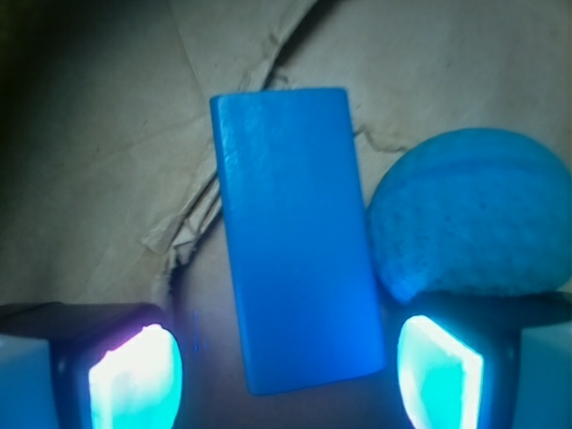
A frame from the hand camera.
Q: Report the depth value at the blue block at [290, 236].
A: 2.3 inches.
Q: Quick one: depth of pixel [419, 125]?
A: 2.9 inches.
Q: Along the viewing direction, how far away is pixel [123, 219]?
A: 3.0 inches.
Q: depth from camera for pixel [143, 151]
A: 3.0 inches.
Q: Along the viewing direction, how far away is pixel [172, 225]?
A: 2.9 inches.
